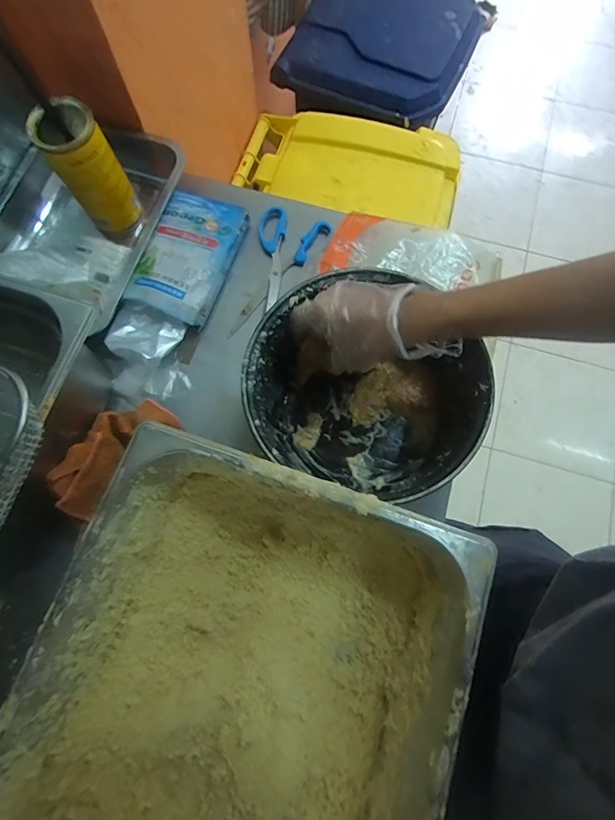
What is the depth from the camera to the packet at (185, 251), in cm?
53.8
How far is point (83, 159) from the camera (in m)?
0.48
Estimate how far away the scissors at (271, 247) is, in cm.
55.4
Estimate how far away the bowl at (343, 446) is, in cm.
45.1
